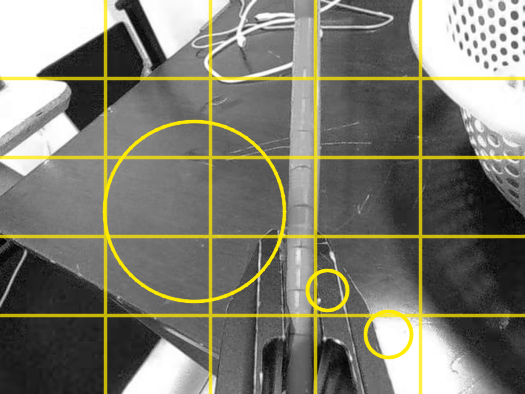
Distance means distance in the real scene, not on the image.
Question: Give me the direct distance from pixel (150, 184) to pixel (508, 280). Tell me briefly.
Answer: The straight-line distance between pixel (150, 184) and pixel (508, 280) is 10.3 in.

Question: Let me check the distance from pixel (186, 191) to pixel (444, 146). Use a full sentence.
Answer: The actual distance between pixel (186, 191) and pixel (444, 146) is close to 7.8 in.

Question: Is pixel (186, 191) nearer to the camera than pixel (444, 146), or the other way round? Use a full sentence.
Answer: Measured from the camera, the closer of pixel (444, 146) and pixel (186, 191) is pixel (444, 146).

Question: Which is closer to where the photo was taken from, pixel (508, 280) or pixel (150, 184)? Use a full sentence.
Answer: Between pixel (508, 280) and pixel (150, 184), the one more in the foreground is pixel (508, 280).

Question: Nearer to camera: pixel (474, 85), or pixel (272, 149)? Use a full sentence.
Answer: In the comparison between pixel (474, 85) and pixel (272, 149), the closer to the camera is pixel (474, 85).

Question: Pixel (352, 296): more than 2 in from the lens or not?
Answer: Yes.

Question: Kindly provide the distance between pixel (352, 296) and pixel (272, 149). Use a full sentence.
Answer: A string stretched from pixel (352, 296) to pixel (272, 149) would measure 8.3 in.

